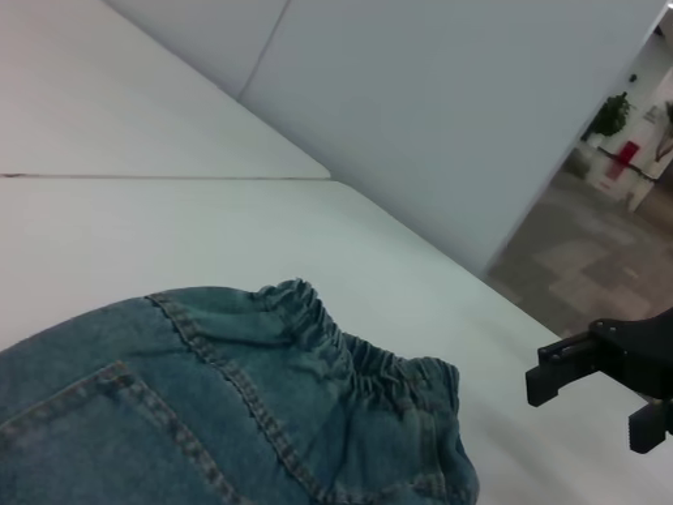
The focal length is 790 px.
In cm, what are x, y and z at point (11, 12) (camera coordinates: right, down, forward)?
(-33.5, -24.8, 82.0)

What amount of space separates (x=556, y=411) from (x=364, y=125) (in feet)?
1.370

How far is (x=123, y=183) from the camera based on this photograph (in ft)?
1.926

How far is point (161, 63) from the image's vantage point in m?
0.949

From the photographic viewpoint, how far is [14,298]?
0.399 metres

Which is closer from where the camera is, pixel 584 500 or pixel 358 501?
pixel 358 501

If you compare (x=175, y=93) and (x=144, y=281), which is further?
(x=175, y=93)

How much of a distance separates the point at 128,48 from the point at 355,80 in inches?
10.57

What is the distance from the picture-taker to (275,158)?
84.7 centimetres

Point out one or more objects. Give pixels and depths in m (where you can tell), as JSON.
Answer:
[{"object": "open hall", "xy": [652, 182], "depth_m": 4.571}, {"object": "waist", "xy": [365, 364]}]

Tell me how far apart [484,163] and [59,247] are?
0.521m

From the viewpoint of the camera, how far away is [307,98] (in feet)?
3.100

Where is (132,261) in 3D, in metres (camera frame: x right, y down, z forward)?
(-0.126, 0.006, 0.492)

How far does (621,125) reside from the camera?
14.923 ft

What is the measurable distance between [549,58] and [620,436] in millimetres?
389

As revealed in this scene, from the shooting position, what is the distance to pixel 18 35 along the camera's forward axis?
0.764 metres

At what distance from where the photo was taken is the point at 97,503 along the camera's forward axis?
0.287 m

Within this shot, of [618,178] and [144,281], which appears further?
[618,178]
